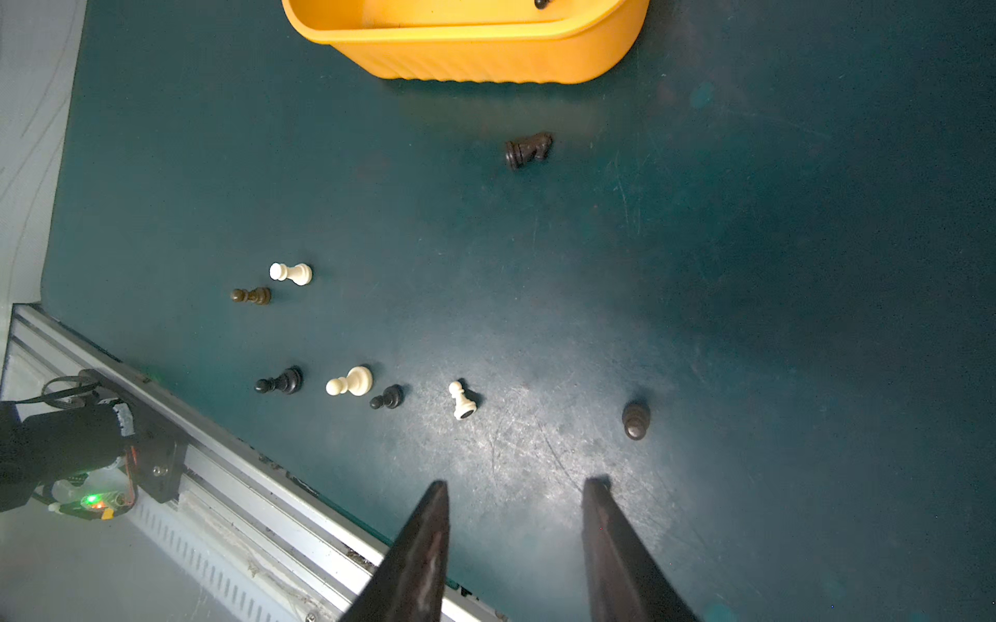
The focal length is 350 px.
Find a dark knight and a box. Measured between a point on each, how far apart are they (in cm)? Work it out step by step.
Dark knight: at (529, 149), depth: about 23.6 cm
Box: at (485, 53), depth: about 20.6 cm
Gap across the image: about 4.9 cm
Depth gap = 23.6 - 20.6 = 3.0 cm
Distance = sqrt(gap across the image^2 + depth gap^2) = sqrt(4.9^2 + 3.0^2) = 5.7 cm
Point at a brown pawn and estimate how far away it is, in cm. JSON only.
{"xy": [636, 420], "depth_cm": 19.4}
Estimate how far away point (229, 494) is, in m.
0.335
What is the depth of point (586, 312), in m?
0.228
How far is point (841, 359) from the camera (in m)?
0.183
